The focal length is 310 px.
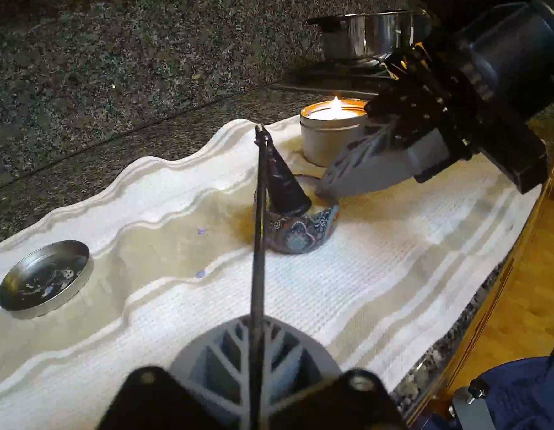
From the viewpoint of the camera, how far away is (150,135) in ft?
1.801

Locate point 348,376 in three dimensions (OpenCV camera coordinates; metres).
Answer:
(0.019, 0.041, 0.075)

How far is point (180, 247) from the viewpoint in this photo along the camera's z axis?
24.3cm

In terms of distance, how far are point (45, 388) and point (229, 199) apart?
0.684 ft

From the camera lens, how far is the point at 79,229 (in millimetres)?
286

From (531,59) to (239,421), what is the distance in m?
0.198

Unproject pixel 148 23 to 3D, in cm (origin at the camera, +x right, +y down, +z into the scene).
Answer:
(-23.9, -36.7, 53.9)

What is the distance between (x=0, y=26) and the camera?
37.1 centimetres

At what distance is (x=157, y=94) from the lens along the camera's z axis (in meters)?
0.600

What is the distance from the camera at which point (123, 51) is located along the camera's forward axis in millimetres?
527

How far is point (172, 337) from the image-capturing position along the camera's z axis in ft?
0.545

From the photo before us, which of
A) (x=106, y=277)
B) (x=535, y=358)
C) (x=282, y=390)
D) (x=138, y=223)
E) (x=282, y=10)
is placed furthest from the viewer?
(x=535, y=358)

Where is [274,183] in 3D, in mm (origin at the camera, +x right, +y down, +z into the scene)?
(-1, -21, 203)

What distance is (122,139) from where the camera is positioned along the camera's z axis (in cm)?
55.6

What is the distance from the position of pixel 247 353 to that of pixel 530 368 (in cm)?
123.8

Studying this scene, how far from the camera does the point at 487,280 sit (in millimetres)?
178

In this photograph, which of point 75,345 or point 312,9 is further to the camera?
point 312,9

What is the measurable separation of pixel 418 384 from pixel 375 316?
40 millimetres

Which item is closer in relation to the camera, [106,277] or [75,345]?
[75,345]

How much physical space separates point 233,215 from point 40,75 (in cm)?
46.3

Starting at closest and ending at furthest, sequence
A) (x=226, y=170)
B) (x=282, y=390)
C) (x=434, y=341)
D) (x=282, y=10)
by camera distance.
(x=282, y=390), (x=434, y=341), (x=226, y=170), (x=282, y=10)

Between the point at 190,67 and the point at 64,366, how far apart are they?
624mm
